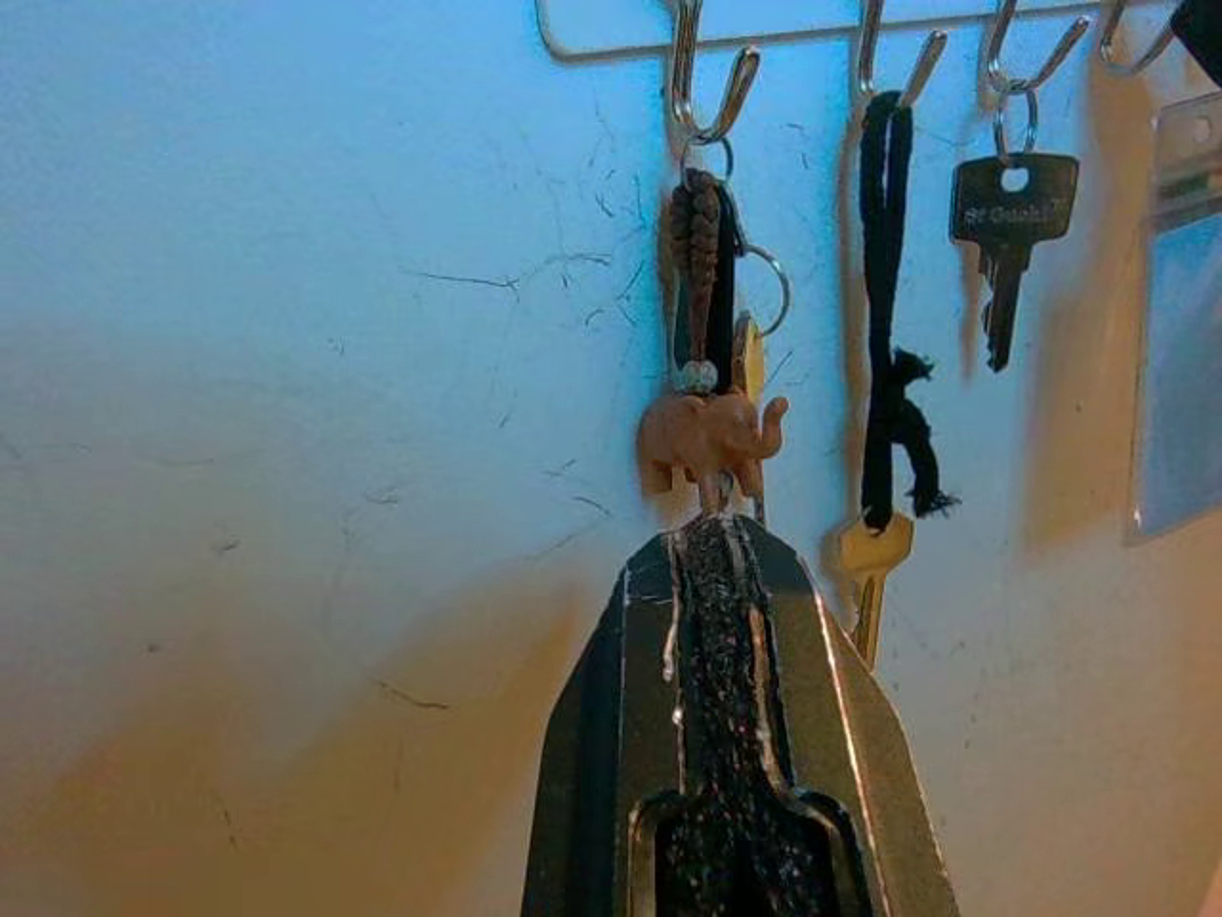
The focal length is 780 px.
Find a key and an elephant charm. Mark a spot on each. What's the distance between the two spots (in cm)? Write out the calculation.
Key: at (1007, 220), depth: about 17.4 cm
Elephant charm: at (711, 434), depth: about 13.6 cm
Gap across the image: about 8.6 cm
Depth gap = 17.4 - 13.6 = 3.8 cm
Straight-line distance = sqrt(gap across the image^2 + depth gap^2) = sqrt(8.6^2 + 3.8^2) = 9.4 cm
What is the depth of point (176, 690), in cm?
11.5
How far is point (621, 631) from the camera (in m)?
0.081
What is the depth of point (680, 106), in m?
0.131
